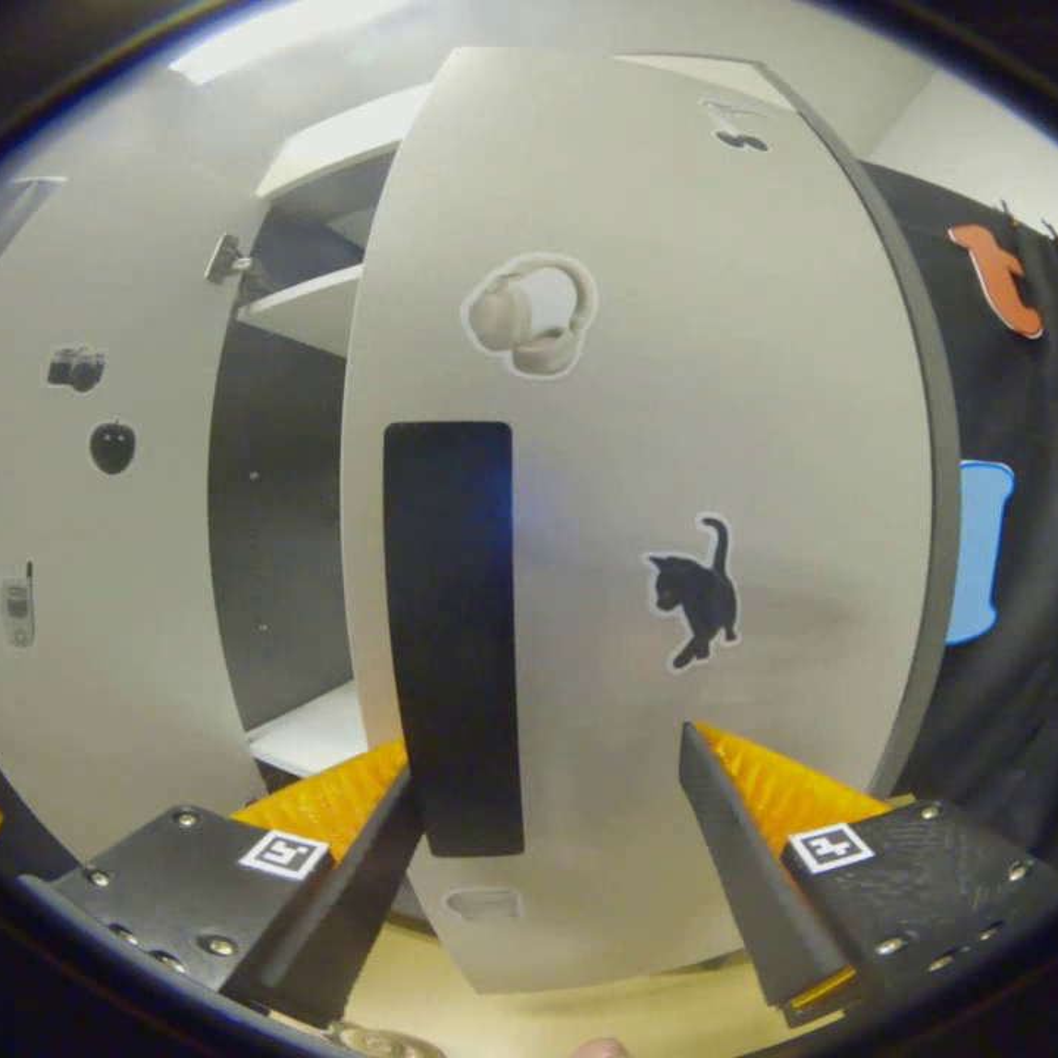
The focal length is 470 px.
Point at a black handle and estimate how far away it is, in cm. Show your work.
Position in the image: (450, 632)
Edges: (390, 641), (515, 637)
Apparent size = sqrt((515 - 390)^2 + (641 - 637)^2) = 125 px
Real size: about 3.1 cm
Distance = focal length * real size / apparent size = 470 * 3.1 / 125 = 11.7 cm
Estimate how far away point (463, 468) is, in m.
0.111
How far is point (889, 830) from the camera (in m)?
0.060
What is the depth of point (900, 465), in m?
0.152
